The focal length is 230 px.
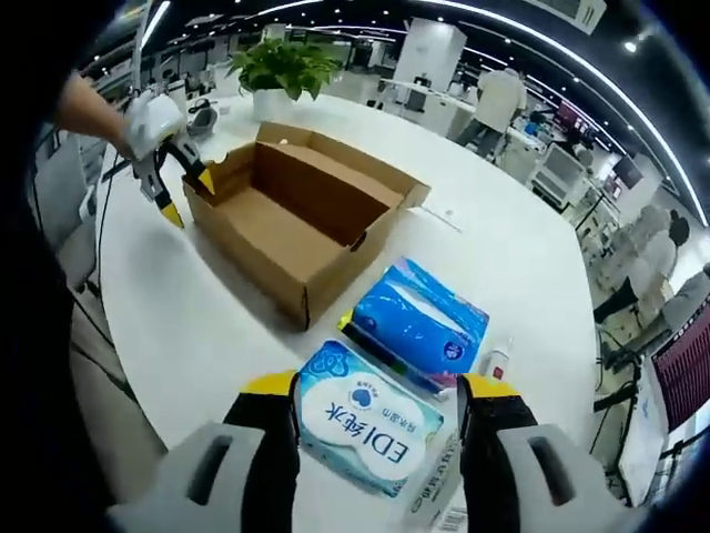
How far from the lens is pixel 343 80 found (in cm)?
420.8

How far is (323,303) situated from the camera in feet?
0.82

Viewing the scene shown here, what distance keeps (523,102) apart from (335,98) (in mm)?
2054

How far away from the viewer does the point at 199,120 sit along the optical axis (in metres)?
0.48

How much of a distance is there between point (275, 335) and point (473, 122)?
278.6 cm

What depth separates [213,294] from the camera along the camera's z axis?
0.25 meters

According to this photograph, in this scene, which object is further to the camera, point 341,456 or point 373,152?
point 373,152

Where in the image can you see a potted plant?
(283,68)

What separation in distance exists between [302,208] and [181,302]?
23.8cm

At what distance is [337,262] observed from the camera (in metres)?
0.22

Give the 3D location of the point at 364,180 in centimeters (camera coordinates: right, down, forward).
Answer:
(-1.7, -16.7, 40.7)

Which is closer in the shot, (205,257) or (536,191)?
(205,257)

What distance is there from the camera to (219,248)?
29.0cm

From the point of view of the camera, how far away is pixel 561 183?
5.652 feet

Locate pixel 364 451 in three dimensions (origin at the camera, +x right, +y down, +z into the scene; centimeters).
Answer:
(-0.7, 14.0, 14.2)

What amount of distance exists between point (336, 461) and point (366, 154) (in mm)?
473

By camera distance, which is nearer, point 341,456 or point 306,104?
point 341,456

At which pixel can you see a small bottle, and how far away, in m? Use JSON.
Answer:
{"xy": [497, 362], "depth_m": 0.249}

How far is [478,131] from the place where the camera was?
2074mm

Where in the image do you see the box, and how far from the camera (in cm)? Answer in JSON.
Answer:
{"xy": [294, 210], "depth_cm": 36.5}
